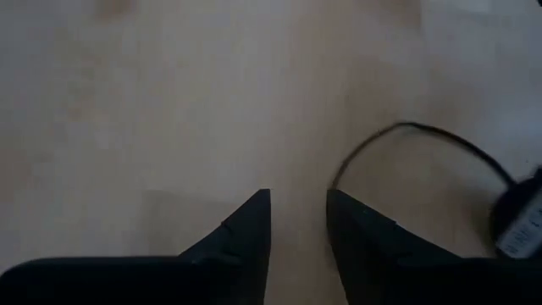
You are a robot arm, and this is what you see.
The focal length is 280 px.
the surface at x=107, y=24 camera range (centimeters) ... 15.5
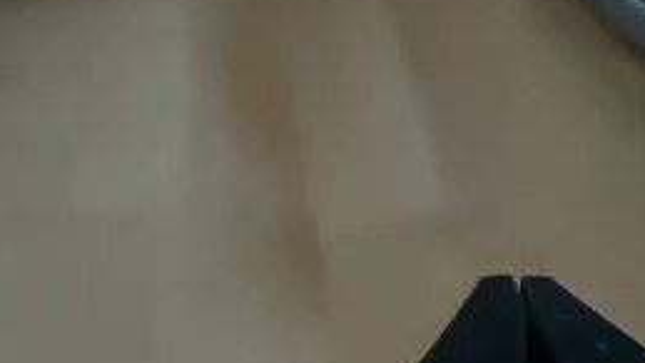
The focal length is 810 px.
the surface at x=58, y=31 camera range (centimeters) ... 38.8
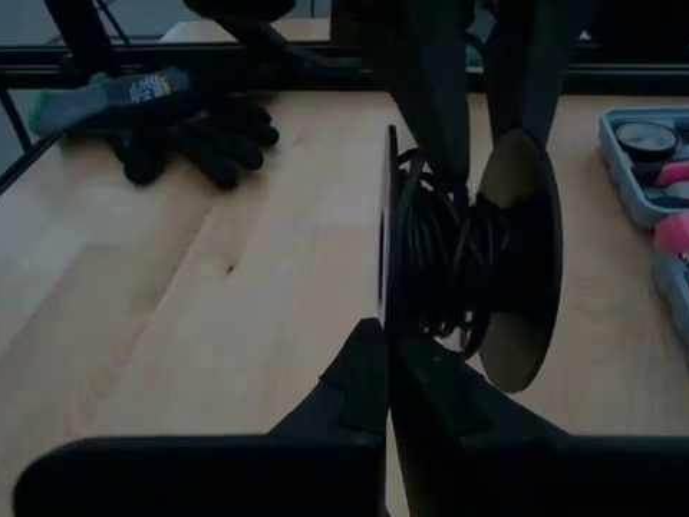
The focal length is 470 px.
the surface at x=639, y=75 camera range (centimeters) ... 40.5
